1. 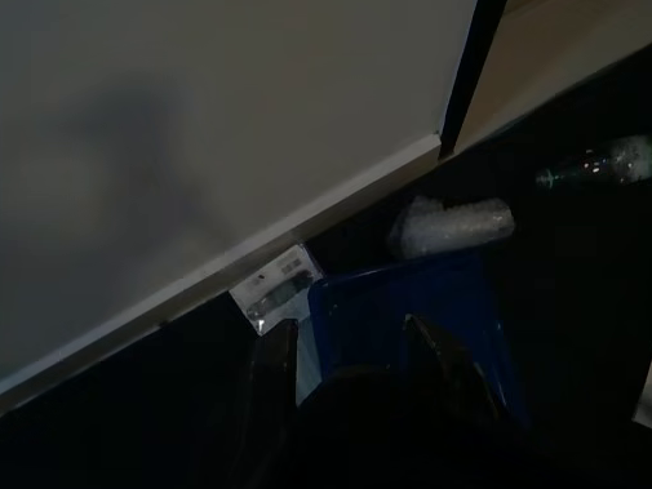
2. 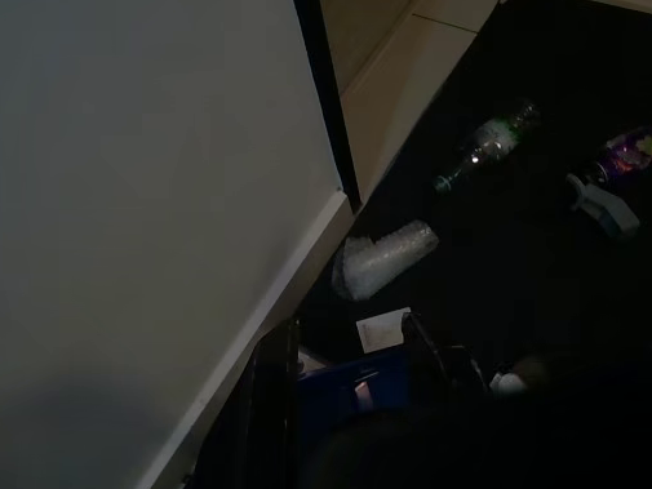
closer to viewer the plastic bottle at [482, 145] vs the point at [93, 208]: the point at [93, 208]
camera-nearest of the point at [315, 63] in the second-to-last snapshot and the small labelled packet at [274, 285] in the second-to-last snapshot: the point at [315, 63] in the second-to-last snapshot
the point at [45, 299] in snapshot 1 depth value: 494 millimeters
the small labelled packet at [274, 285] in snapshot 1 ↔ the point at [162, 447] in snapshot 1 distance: 253 millimeters
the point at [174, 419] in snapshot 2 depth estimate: 610 millimeters
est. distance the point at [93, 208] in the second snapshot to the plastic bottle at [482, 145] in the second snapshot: 577 millimeters
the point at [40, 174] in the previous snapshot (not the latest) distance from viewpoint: 330 millimeters
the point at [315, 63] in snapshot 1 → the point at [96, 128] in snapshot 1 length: 159 millimeters
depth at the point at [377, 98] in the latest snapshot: 894 millimeters
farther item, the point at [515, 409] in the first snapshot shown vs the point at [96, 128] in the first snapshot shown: the point at [515, 409] in the first snapshot shown
